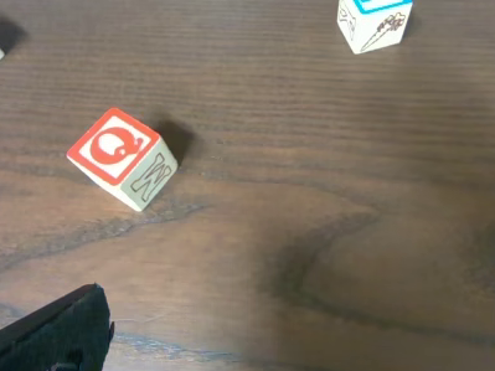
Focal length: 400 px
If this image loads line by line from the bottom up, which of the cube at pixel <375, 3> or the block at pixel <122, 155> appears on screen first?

the block

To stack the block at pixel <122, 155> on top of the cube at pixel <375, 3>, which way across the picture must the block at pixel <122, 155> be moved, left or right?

right

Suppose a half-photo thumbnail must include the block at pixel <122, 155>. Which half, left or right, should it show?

left

